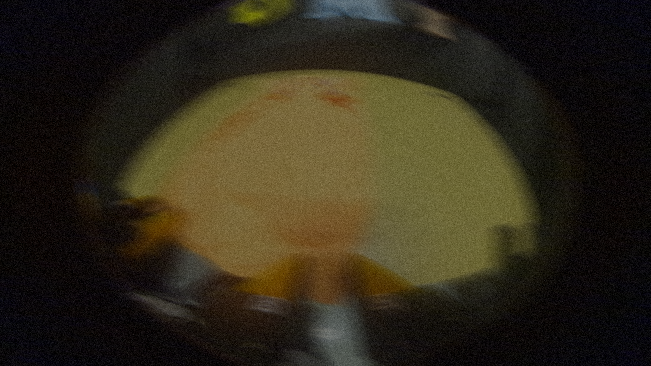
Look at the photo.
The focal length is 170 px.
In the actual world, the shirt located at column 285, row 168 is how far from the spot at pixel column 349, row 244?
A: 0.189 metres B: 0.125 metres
B

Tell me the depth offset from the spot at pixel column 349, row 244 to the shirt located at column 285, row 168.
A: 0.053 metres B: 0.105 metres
A

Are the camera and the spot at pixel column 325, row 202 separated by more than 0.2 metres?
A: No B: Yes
A

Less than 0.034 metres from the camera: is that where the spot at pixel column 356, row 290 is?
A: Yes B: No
B

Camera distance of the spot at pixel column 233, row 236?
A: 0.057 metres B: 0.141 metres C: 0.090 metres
B

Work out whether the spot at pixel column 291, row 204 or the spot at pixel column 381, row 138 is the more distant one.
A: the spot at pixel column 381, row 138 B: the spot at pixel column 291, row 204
A

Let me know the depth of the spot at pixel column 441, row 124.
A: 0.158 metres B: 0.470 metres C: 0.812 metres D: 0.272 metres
D

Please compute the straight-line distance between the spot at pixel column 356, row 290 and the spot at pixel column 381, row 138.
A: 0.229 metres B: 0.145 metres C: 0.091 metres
A

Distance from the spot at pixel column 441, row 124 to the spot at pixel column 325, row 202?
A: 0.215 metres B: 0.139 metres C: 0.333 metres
C

